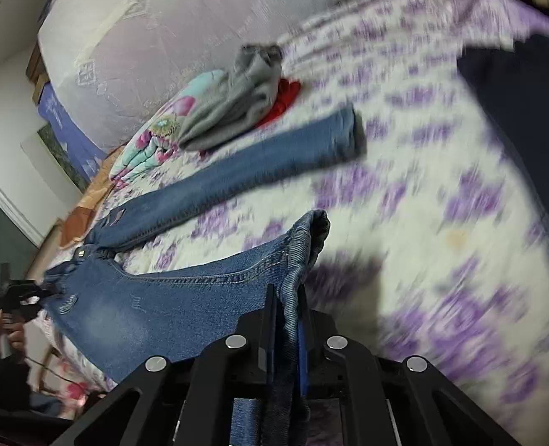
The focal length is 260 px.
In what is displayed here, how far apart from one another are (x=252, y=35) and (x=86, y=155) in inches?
53.31

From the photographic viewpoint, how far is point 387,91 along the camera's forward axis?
0.29 meters

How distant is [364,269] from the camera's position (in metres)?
0.15

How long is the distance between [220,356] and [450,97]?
31.2 cm

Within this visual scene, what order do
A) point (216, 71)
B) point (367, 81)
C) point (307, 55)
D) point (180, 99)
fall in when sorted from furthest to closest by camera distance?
point (216, 71)
point (180, 99)
point (307, 55)
point (367, 81)

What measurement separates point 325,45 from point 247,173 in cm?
51.7

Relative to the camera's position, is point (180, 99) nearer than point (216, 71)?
Yes

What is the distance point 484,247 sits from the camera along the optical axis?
0.11 metres

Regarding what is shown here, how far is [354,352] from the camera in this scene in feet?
0.23

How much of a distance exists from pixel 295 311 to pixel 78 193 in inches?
83.93

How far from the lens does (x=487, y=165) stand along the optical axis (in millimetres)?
135

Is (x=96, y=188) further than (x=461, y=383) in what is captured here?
Yes

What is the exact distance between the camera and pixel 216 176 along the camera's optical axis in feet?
1.08

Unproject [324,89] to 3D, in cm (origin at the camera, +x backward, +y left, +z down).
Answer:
(-40.9, -8.6, -23.7)

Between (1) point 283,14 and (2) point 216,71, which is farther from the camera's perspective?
(2) point 216,71

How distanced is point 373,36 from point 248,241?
596 mm

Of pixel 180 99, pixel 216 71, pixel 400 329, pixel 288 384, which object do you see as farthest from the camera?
pixel 216 71

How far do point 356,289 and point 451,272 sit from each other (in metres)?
0.06

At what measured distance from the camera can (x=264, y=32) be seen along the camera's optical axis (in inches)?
26.83

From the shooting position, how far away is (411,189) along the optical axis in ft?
0.55

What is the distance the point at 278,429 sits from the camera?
0.08 meters

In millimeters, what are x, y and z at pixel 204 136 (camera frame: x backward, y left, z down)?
(-465, 135, -166)

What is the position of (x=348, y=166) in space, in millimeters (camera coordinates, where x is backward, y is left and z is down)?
(-228, -68, -52)
